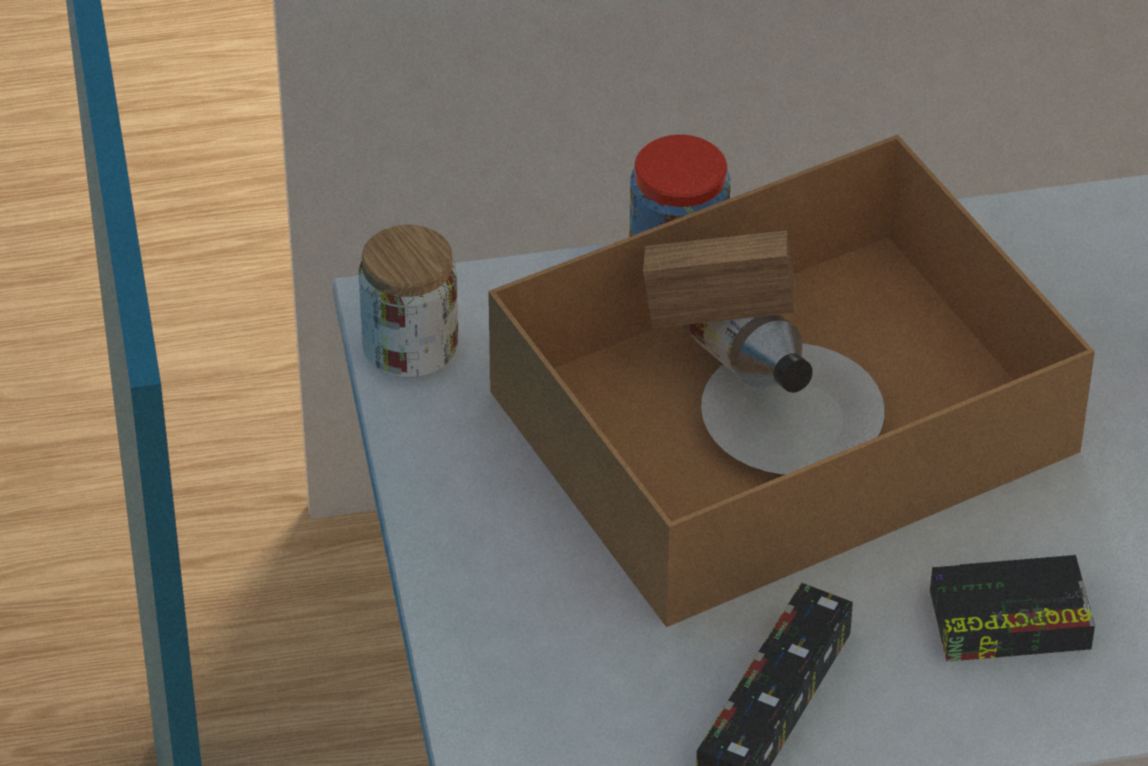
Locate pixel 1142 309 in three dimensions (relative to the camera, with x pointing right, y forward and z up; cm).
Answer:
(49.3, 334.6, 6.3)

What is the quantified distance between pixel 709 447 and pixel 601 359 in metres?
0.14

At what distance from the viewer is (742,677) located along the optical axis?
3.00m

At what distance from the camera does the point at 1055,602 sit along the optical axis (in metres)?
3.07

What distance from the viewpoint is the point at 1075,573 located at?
10.147 feet

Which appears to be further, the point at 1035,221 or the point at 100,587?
the point at 100,587

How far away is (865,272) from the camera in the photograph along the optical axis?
3374 millimetres

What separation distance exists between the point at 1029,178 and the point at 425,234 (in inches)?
32.60

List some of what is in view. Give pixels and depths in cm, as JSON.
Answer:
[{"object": "plate", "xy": [795, 418], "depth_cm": 324.5}, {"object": "bottle", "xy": [757, 350], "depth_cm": 319.0}]

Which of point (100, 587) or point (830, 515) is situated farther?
point (100, 587)

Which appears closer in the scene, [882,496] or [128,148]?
[882,496]

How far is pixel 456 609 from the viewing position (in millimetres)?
3105

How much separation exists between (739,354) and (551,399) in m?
0.17

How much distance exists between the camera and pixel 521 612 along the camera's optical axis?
3.10 m

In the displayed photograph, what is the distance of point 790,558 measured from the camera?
311.7 centimetres

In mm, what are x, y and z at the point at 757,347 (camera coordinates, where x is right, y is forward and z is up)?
(152, 3190, 29)

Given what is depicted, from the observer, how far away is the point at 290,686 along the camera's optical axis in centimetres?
383.9
